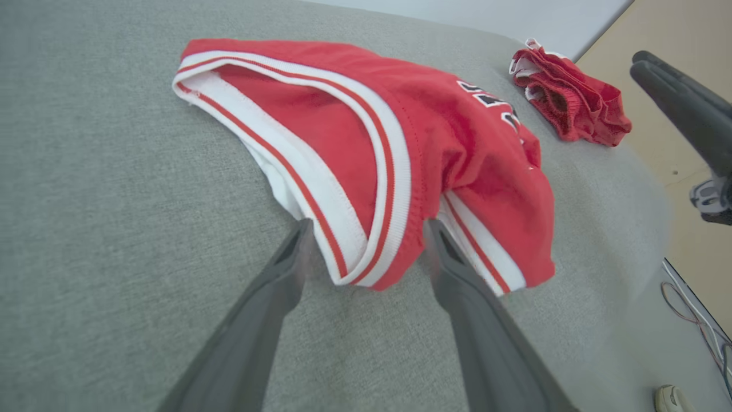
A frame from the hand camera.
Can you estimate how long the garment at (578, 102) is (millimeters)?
approx. 172 millimeters

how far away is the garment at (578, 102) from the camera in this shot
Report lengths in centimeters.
approx. 30.6 centimeters

